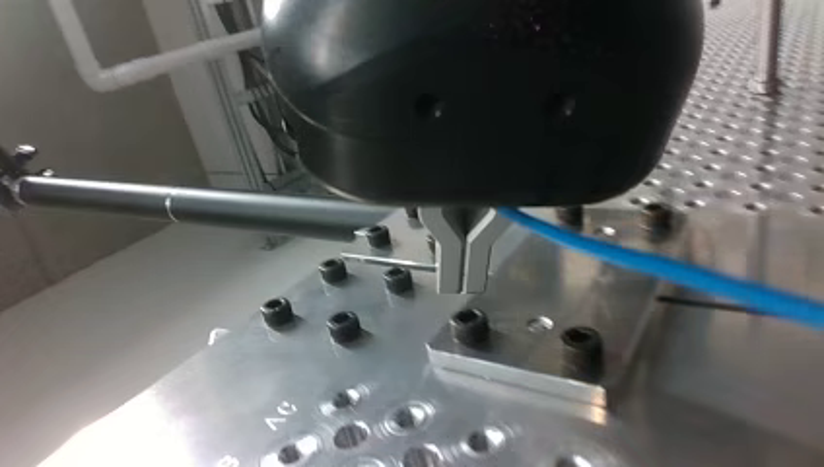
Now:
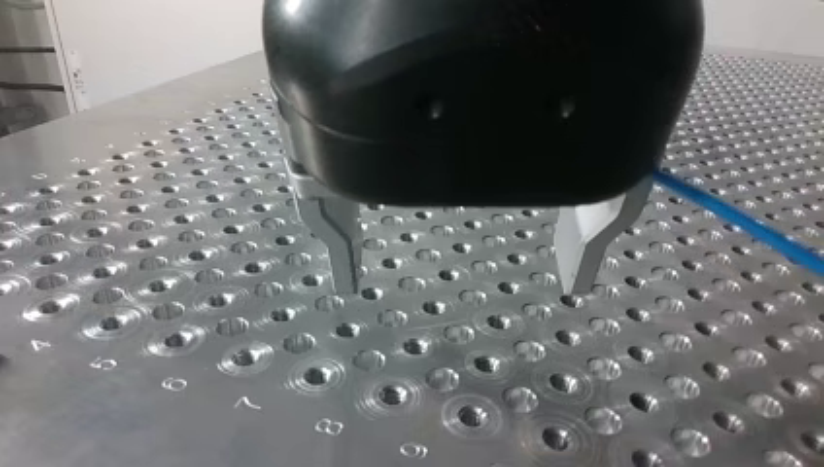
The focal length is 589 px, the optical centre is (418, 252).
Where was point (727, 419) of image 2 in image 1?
out of view
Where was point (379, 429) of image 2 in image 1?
out of view
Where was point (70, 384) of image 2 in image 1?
[773, 236]
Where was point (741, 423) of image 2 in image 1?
out of view
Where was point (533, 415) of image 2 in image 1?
out of view
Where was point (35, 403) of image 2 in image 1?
[762, 246]
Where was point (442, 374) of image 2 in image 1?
out of view
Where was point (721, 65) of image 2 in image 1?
out of view
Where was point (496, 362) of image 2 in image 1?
out of view
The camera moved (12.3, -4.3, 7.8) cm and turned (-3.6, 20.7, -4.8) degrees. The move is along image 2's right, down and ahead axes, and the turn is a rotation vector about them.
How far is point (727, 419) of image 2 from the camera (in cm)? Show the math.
In image 1: out of view, so can't triangulate
Depth by eye: about 14.6 cm
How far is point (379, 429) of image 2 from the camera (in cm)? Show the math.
In image 1: out of view, so can't triangulate
Depth by eye: about 13.5 cm
